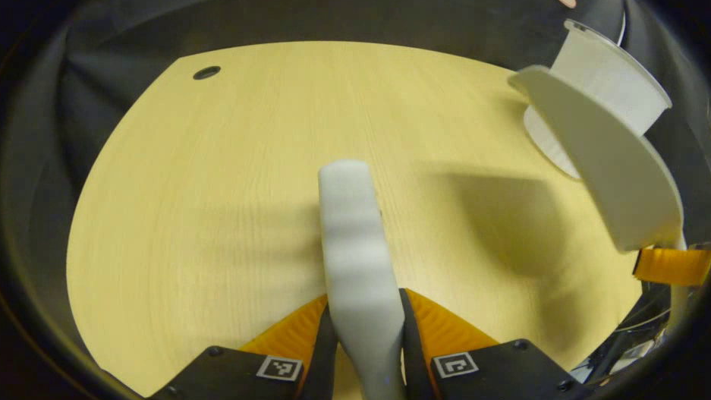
Prompt: Let me know the depth of pixel (376, 74).
Response: 40.2 centimeters

Prompt: Can you tell how far pixel (358, 166) is from the camera?
Response: 15.8 centimeters

Prompt: From the camera, how far is pixel (520, 58)?
Response: 50.6 centimeters

